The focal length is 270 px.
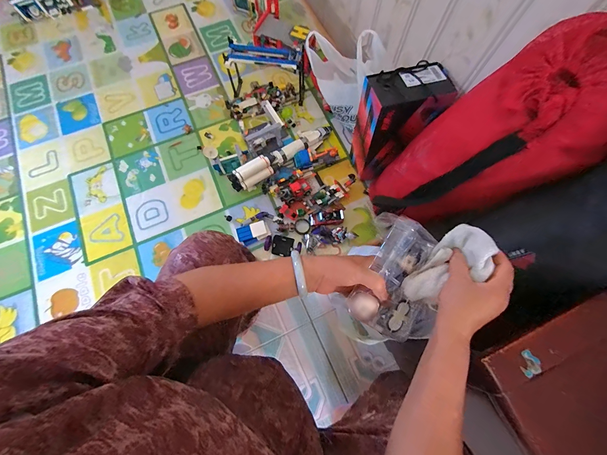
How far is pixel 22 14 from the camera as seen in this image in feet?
3.686

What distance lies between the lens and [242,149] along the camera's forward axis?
3.301ft

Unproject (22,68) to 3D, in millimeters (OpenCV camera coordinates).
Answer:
(-1168, -660, 1115)

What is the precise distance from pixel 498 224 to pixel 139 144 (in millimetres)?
1146

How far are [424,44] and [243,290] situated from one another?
0.835 m

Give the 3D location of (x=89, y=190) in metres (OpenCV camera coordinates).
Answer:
(-0.764, -0.131, 0.958)

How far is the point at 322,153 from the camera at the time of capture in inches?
37.28

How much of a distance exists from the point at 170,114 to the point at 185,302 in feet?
3.119

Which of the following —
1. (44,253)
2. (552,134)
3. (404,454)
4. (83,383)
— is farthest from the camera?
(44,253)

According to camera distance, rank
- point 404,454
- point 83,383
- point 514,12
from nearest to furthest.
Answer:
point 83,383
point 404,454
point 514,12

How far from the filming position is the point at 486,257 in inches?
14.71

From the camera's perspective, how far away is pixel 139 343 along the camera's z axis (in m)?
0.271

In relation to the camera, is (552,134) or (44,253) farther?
(44,253)

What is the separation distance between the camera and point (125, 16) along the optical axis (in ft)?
3.791

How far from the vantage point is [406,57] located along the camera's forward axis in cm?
83.8

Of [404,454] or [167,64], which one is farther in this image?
[167,64]

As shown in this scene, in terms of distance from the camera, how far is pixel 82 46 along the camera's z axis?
1.133 metres

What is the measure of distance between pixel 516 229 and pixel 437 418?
0.366 meters

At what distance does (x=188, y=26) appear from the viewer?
3.910ft

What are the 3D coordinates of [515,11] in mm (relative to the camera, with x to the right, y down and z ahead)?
(415, -425, 527)

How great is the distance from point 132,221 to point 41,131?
606 millimetres

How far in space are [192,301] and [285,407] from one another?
0.220 meters

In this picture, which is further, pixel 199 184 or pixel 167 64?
pixel 167 64
